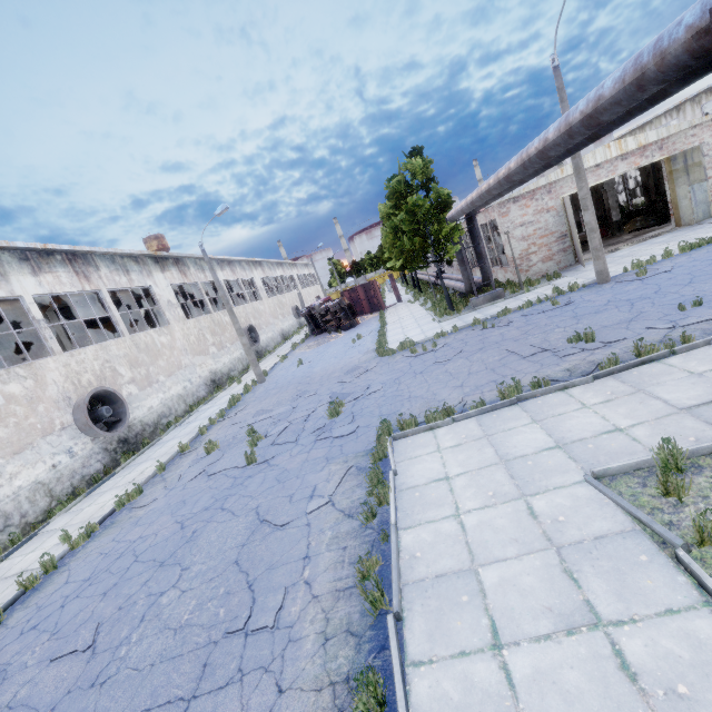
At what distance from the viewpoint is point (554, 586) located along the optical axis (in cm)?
394

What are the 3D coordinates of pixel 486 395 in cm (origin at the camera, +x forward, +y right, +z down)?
(910, 334, 101)

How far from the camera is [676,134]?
19.3 m

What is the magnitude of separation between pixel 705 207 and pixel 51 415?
32619 millimetres

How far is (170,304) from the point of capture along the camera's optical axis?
23.5m

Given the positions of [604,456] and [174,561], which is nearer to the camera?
[604,456]

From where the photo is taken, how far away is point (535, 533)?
4.71m

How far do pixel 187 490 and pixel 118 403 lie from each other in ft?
28.5

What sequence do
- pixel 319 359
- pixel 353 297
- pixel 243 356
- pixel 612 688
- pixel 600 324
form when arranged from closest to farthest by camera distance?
pixel 612 688, pixel 600 324, pixel 319 359, pixel 243 356, pixel 353 297

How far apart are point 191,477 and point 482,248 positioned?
17234mm

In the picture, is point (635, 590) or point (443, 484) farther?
point (443, 484)

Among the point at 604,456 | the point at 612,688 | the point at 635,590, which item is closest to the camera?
the point at 612,688

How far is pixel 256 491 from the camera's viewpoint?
876 cm

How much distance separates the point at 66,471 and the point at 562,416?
1684 centimetres

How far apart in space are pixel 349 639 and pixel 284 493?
4.20 meters

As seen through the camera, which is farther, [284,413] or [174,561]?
[284,413]

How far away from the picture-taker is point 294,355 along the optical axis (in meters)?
28.6

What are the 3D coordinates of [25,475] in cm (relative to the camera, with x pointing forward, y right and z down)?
(1227, -1141, 412)

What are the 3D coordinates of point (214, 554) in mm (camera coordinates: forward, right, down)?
(6898, -2749, 3848)

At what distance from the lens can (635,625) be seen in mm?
3354

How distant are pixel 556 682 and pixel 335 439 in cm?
718

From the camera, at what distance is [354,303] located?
37875 millimetres

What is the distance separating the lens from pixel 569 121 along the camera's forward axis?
643cm
